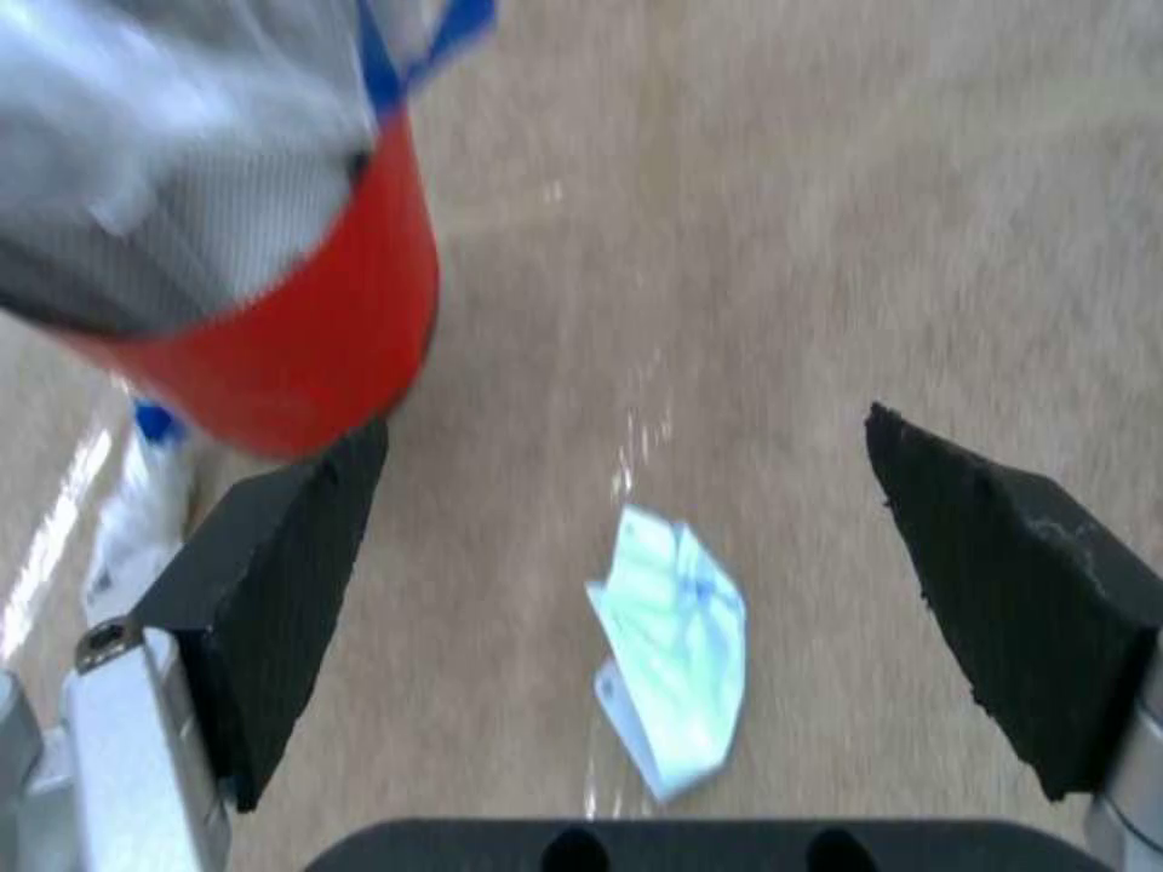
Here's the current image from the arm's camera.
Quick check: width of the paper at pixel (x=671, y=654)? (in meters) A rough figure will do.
0.07 meters

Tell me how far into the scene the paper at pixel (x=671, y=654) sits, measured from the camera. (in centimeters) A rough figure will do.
33 centimeters

